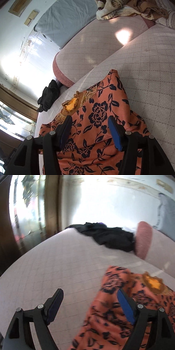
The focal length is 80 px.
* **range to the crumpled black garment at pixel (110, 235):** 17 in
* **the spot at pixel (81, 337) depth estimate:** 5 in
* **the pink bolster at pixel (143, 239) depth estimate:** 17 in
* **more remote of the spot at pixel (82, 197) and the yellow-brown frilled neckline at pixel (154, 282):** the spot at pixel (82, 197)
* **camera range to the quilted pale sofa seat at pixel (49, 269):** 12 in
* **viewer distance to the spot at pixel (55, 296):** 3 in
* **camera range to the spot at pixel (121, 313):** 7 in
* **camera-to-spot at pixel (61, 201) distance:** 29 in
